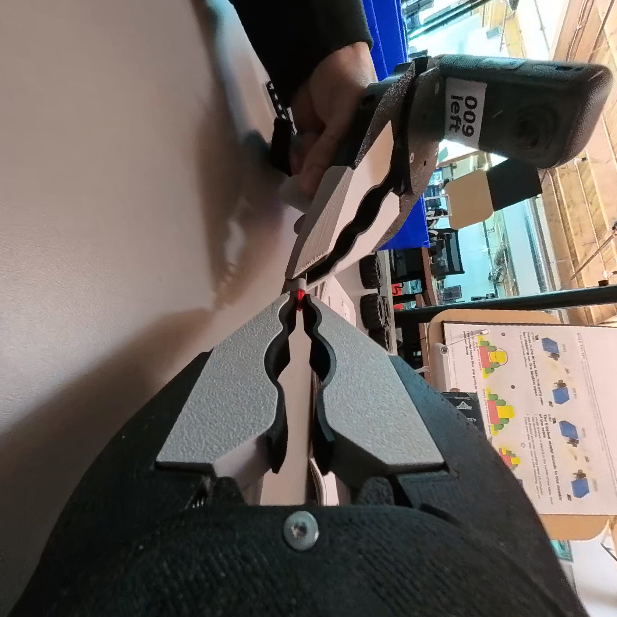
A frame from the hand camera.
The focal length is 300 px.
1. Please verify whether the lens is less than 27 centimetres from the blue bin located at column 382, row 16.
No
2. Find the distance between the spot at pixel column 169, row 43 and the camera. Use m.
About 0.163 metres.
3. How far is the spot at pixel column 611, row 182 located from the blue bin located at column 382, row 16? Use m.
Around 6.543 metres.
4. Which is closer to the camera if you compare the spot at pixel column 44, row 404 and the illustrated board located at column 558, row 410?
The spot at pixel column 44, row 404 is closer to the camera.
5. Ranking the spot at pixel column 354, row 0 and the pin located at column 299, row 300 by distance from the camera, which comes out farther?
The spot at pixel column 354, row 0 is further away.
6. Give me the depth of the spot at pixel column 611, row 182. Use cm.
About 483.0 centimetres from the camera.
